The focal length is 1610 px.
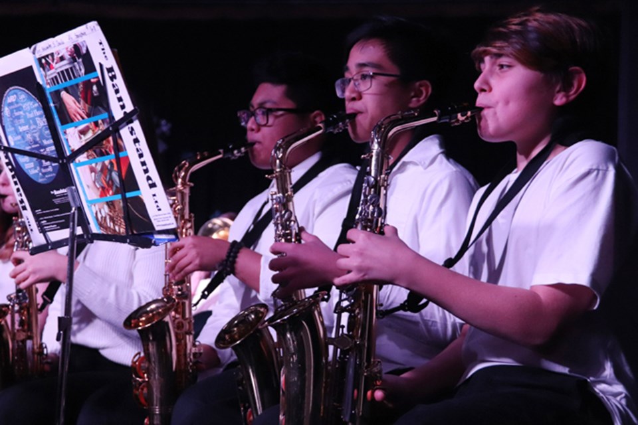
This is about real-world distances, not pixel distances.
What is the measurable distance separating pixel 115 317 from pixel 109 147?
193 cm

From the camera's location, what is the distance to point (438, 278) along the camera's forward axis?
396 centimetres

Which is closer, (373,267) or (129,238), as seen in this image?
(373,267)

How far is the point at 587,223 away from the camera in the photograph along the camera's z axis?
13.0ft

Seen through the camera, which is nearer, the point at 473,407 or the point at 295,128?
the point at 473,407

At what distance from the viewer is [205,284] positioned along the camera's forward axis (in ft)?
28.4

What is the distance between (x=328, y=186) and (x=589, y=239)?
2.62m

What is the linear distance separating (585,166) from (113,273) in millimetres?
3549

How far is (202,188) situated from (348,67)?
333 centimetres

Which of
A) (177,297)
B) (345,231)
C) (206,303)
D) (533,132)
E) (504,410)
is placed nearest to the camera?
(504,410)

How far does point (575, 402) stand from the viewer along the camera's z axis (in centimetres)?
382

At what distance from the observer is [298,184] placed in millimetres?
6801

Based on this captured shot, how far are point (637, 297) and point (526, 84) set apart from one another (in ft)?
2.25

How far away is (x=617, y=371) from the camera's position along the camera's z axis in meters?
3.98

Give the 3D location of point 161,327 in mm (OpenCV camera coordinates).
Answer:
(-616, 447, 6293)

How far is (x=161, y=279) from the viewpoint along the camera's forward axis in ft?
23.2

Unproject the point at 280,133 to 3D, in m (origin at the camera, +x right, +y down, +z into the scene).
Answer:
(-0.17, -0.34, 6.97)

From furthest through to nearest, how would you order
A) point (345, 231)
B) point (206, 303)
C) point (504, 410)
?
point (206, 303) → point (345, 231) → point (504, 410)

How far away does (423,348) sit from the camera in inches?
211

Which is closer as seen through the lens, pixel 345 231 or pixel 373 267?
pixel 373 267

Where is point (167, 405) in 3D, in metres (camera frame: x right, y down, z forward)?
(-0.58, 0.74, 6.19)

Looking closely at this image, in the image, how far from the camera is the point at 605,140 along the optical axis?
710 cm

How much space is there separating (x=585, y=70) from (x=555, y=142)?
9.1 inches
